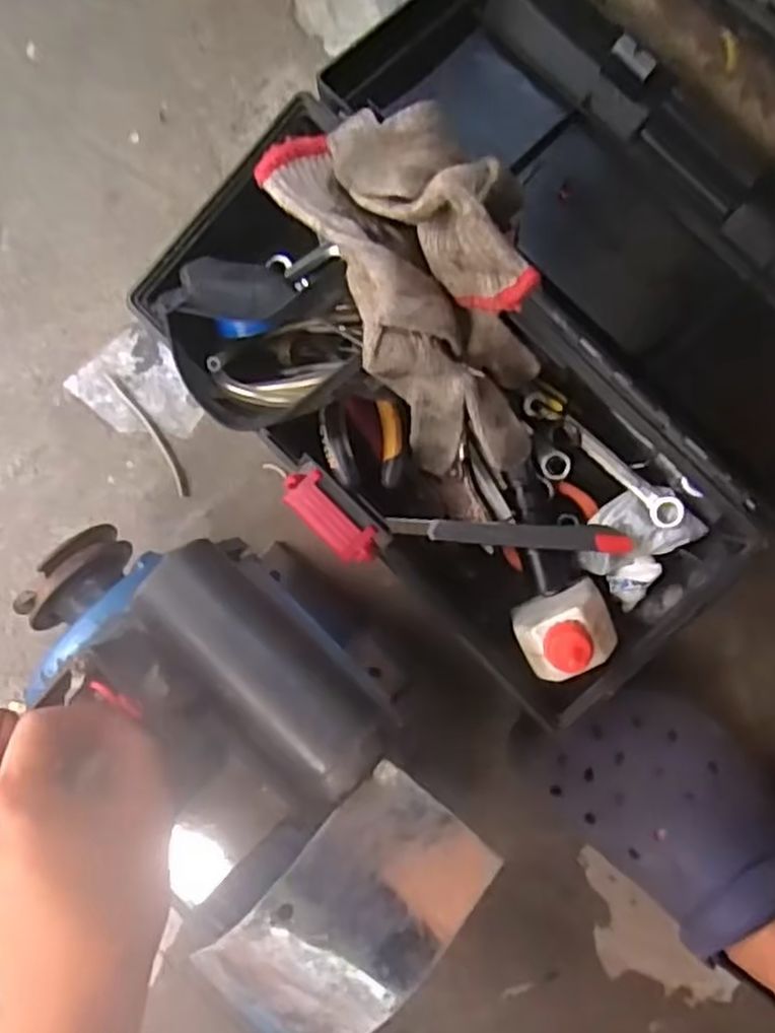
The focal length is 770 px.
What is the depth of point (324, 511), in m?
0.459
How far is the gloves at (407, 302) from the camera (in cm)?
41.7
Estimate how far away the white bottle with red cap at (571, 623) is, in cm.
46.5
